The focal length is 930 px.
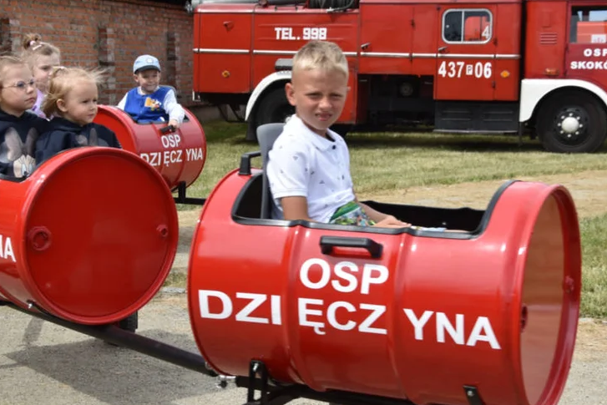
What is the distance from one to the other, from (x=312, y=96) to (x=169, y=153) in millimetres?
4190

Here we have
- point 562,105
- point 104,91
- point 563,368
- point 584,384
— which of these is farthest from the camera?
point 104,91

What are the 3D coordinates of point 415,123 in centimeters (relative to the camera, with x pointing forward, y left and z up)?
(1725, -207, 147)

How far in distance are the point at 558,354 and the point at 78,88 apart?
2.77m

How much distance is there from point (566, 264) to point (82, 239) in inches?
83.9

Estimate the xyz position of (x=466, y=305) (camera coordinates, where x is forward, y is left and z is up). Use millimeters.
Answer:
(2678, -466, -294)

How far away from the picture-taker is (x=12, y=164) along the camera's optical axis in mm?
4510

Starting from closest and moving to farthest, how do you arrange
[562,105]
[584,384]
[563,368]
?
[563,368], [584,384], [562,105]

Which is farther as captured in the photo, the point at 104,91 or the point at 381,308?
the point at 104,91

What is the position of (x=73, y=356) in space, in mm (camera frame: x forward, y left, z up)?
(5010, 1234, -823)

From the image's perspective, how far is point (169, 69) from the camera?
71.2ft

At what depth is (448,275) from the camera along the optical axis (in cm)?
272

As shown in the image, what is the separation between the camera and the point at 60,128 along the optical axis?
4.73 meters

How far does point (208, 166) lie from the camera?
13560 millimetres

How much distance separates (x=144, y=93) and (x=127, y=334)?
4190 mm

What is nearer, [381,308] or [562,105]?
[381,308]

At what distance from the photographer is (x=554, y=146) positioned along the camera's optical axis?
15795 mm

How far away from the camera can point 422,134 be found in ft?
66.4

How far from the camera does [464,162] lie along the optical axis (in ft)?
46.8

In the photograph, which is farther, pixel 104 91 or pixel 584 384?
pixel 104 91

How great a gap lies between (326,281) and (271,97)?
1423 cm

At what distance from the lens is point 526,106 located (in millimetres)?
15799

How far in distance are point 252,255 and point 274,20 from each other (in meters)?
14.3
